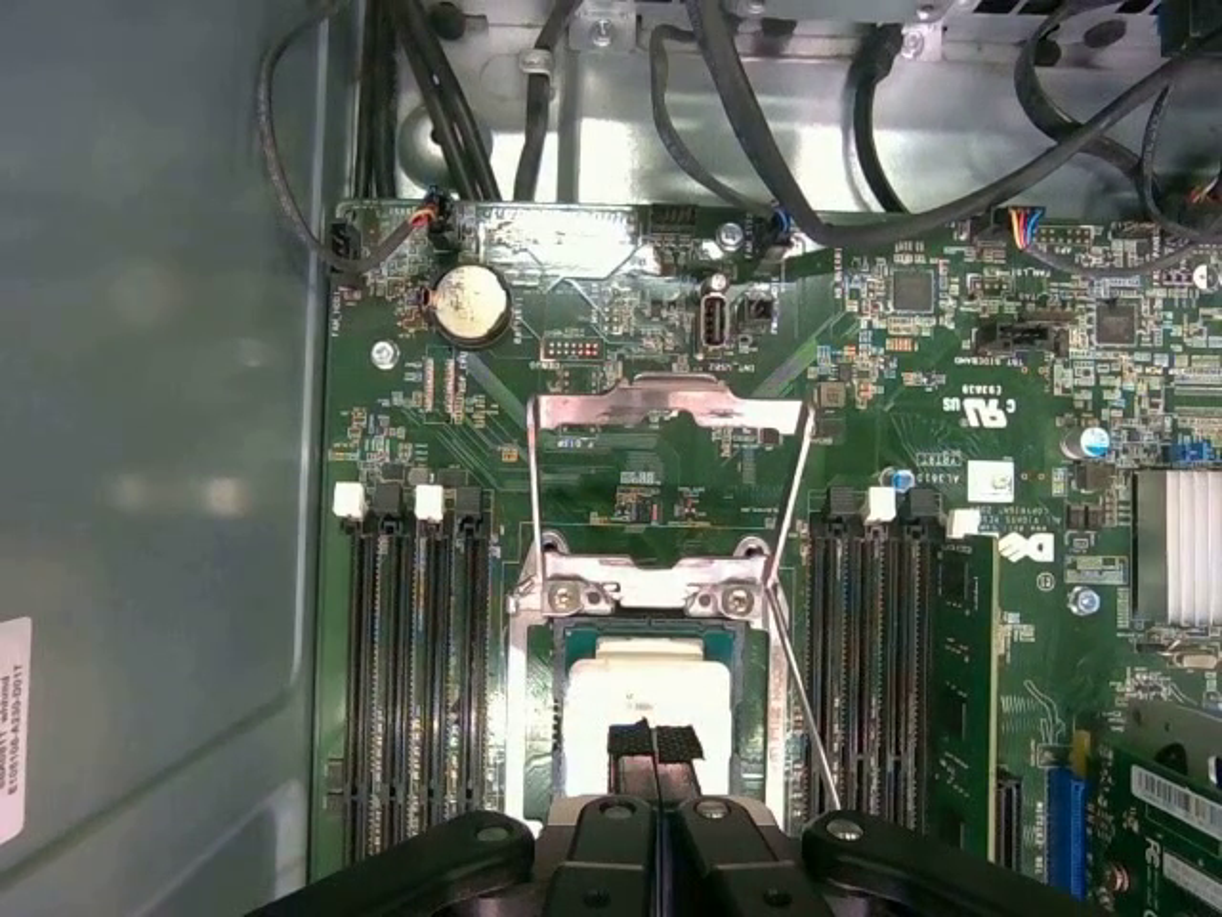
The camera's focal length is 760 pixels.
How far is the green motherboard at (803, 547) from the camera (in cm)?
21.2
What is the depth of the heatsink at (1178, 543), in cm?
20.1
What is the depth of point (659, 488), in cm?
21.0
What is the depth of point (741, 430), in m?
0.21
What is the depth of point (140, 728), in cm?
13.3
